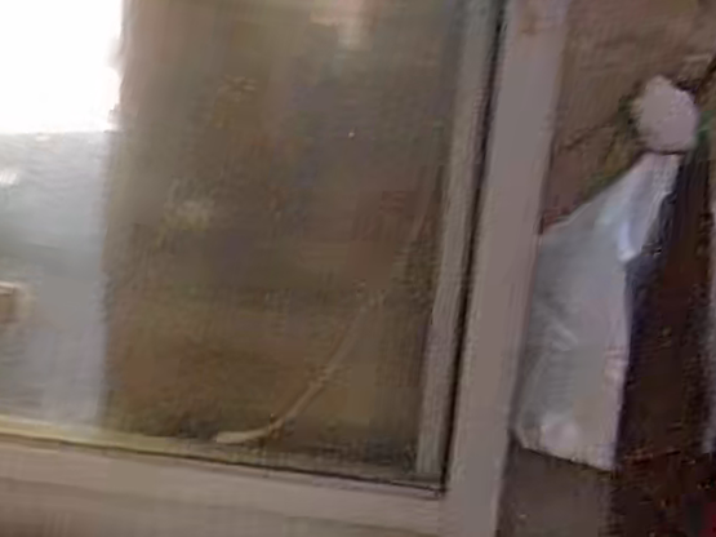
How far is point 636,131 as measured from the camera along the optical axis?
890mm

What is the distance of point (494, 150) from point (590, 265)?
153mm

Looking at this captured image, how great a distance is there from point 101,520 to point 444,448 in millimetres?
392

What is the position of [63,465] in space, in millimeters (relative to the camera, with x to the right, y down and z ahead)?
(-315, 211, 1039)

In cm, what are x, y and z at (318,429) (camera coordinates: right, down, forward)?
(-4.2, 16.8, 101.6)

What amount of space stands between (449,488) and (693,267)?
31.9 centimetres

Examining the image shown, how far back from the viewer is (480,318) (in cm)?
90.2

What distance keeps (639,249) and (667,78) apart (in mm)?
157

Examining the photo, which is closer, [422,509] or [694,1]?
[694,1]

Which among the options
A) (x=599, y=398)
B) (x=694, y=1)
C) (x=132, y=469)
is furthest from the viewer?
(x=132, y=469)

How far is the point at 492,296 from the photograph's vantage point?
0.895 meters

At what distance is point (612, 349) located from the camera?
90.8 centimetres

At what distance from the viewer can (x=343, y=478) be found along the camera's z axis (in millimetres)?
1007

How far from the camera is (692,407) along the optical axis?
3.121 ft

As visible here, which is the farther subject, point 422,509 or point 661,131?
point 422,509

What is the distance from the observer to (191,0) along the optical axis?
2.150m

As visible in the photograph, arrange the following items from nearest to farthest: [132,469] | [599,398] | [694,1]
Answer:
[694,1], [599,398], [132,469]

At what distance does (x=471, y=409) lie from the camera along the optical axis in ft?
3.024

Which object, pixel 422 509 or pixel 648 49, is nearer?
pixel 648 49

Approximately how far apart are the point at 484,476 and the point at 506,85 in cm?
37.5

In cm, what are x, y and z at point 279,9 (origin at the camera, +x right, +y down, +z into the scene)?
(-18.0, -59.1, 221.5)

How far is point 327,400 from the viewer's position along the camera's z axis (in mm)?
1007

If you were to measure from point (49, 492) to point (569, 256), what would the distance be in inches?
23.66
